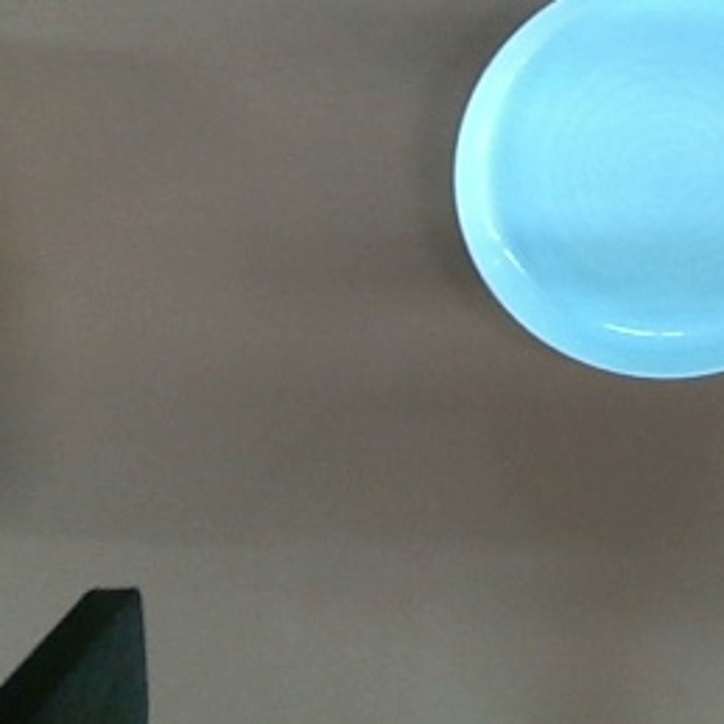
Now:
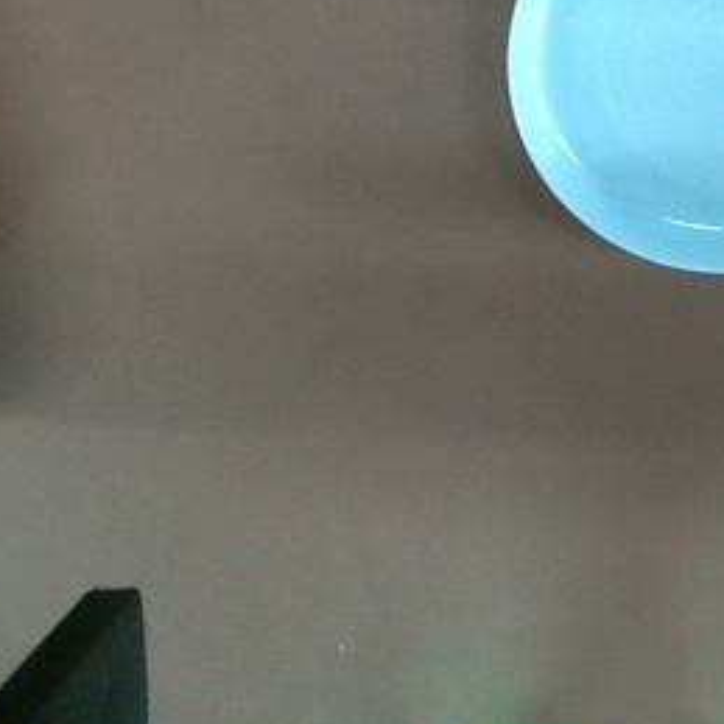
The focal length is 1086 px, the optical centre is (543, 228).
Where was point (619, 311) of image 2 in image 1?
[569, 417]
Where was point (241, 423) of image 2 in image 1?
[199, 534]
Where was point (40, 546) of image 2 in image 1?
out of view
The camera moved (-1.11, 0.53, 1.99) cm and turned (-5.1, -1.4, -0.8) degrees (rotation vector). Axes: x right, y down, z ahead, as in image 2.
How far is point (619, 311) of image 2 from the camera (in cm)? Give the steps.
Match in image 1: (569, 417)
Lens distortion: small
Without the rotation = (569, 417) rotated by (5.1, 1.4, 0.8) degrees = (593, 319)
Shift in x = 593 - 619 = -26 px
Pixels from centre = 593 - 543 = 50 px
Depth = (focal length * move right - pixels from centre * move ahead) / shift = (1086 * (-1.11) - 50 * 1.99) / (-26) = (-1205.46 - 99.5) / (-26) = -1304.96 / (-26) = 50.2 cm
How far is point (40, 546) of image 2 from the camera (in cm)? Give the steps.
Match in image 1: out of view, so can't triangulate
Depth: about 60.1 cm
